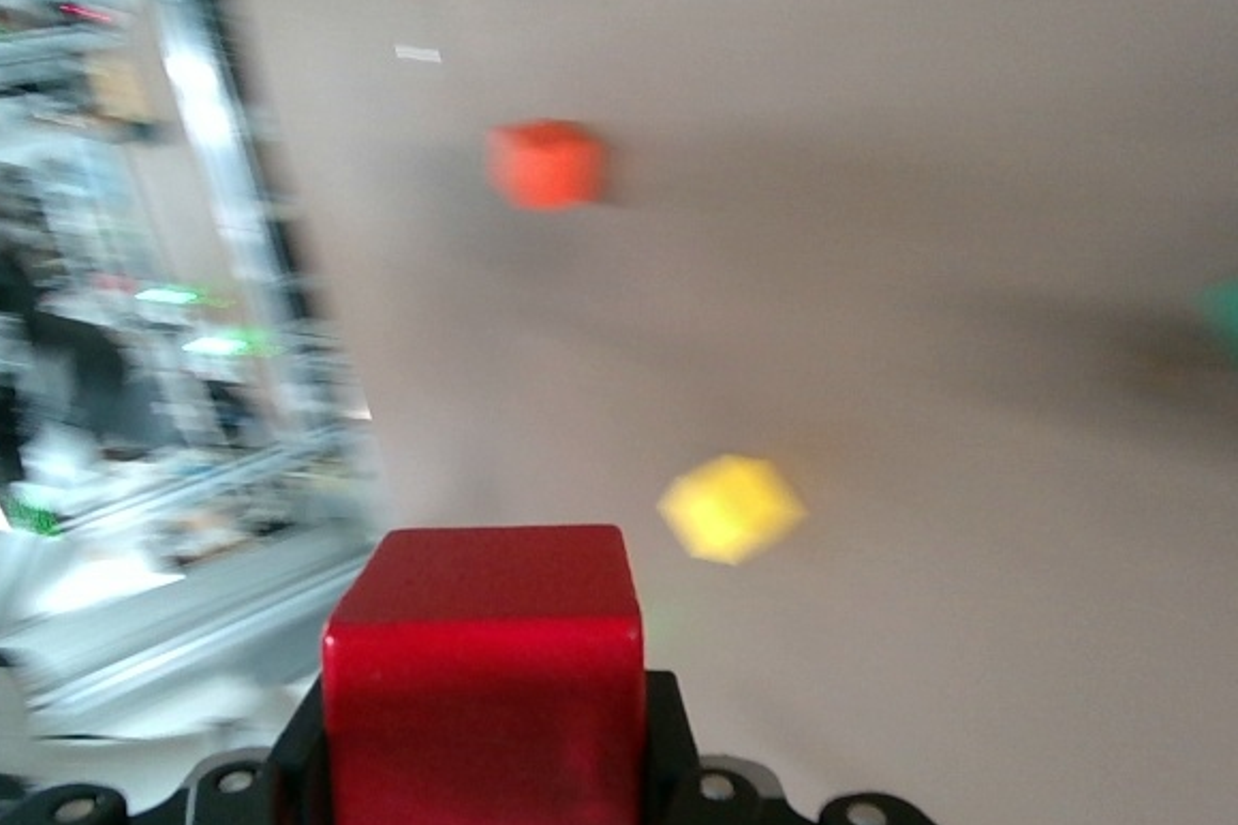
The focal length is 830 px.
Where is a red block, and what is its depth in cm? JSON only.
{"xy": [484, 646], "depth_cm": 12.4}
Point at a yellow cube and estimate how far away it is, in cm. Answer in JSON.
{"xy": [728, 507], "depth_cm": 56.8}
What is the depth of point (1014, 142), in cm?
35.6
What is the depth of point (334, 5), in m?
0.960
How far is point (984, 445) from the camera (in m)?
0.422
